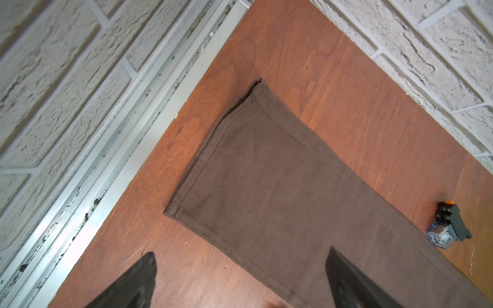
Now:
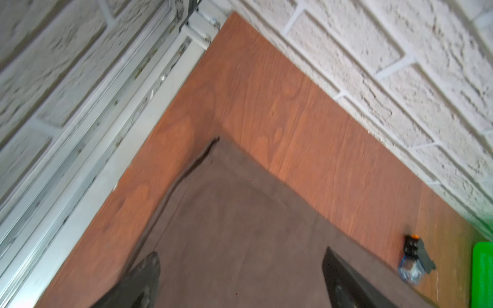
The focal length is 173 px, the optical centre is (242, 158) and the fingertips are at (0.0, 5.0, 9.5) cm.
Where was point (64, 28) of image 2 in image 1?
out of view
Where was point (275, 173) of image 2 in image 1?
[306, 122]
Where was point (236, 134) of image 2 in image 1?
[271, 83]
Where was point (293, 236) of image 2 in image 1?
[319, 179]
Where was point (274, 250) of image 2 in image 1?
[300, 187]
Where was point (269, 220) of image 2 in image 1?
[297, 161]
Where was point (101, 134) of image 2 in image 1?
[162, 81]
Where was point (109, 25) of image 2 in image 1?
out of view
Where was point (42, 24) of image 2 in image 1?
out of view
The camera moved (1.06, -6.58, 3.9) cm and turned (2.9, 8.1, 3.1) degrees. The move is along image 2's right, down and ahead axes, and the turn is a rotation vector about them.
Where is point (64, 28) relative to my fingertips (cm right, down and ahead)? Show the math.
In image 1: out of view, so can't triangulate
Depth by eye: about 14.4 cm
Right of the camera: about -14.9 cm
Down from the camera: about -10.2 cm
From the fingertips = (right, down, depth) - fingertips = (-14.9, -10.2, 14.4) - (0.0, 5.0, 9.5) = (-14.9, -15.2, 4.9) cm
Would closing now pinch that exact spot? no
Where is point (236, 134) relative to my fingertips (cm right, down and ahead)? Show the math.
In image 1: (271, 83)
Lens distortion: small, but non-square pixels can throw off triangulation
Depth by eye: about 24.2 cm
Right of the camera: about -1.0 cm
Down from the camera: about -3.2 cm
From the fingertips = (right, down, depth) - fingertips = (-1.0, -3.2, 24.2) - (0.0, 5.0, 9.5) = (-1.0, -8.2, 14.7) cm
Would closing now pinch that exact spot? no
